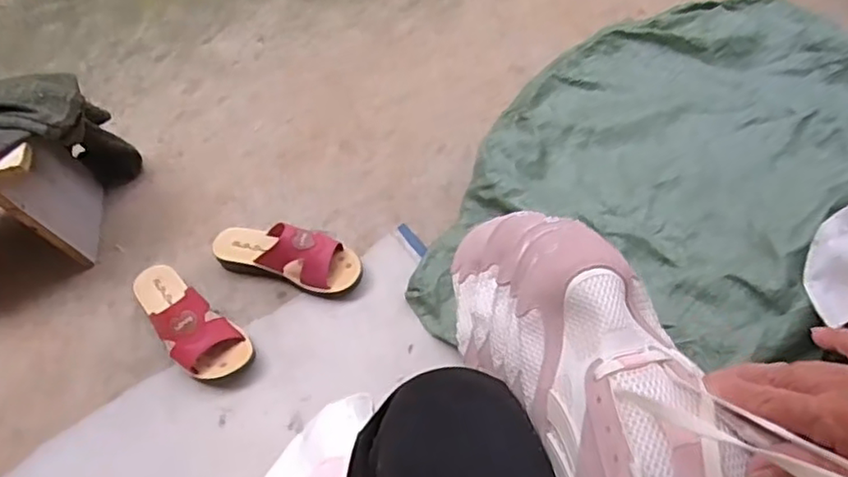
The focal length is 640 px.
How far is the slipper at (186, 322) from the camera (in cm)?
88.1
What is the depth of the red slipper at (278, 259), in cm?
94.5
